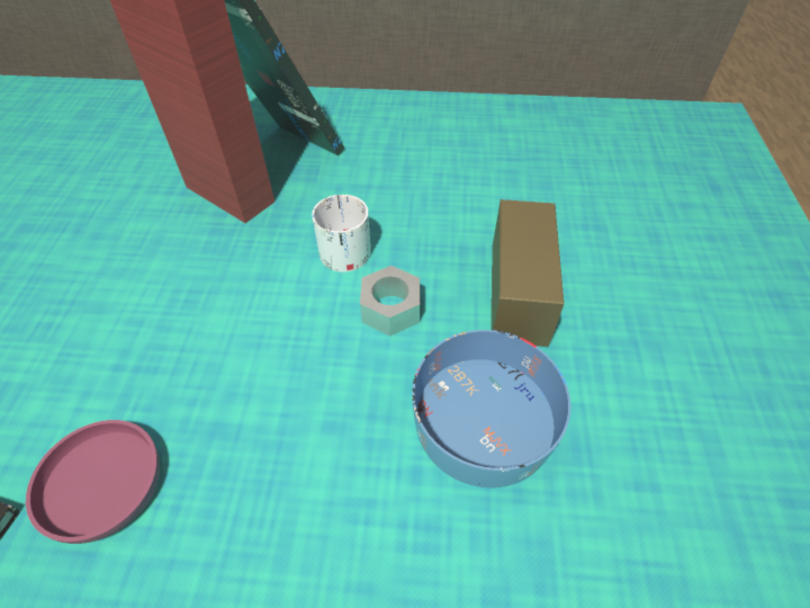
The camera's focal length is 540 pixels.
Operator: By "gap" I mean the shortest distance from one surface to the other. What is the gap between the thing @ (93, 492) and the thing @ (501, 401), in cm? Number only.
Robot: 14.0
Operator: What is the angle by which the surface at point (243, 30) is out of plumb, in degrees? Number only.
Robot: 24
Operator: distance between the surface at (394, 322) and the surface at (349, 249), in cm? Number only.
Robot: 6.5
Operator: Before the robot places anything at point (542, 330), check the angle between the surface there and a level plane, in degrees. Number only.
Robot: 90
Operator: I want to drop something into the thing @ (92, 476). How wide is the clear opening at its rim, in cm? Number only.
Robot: 6.1
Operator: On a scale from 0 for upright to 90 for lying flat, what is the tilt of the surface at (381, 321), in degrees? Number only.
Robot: 1
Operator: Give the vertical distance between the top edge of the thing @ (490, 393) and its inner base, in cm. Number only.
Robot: 2.8
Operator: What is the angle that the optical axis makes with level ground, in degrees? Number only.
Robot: 52
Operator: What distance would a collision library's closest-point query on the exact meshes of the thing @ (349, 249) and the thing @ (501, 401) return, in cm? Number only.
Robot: 10.1
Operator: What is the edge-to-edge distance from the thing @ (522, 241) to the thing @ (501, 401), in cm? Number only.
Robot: 1.2
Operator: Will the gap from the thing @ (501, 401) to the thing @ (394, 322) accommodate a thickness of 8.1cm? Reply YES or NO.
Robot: NO
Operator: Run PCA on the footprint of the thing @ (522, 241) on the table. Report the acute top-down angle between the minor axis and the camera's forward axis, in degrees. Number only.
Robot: 84
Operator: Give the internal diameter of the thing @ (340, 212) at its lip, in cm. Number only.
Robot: 3.6
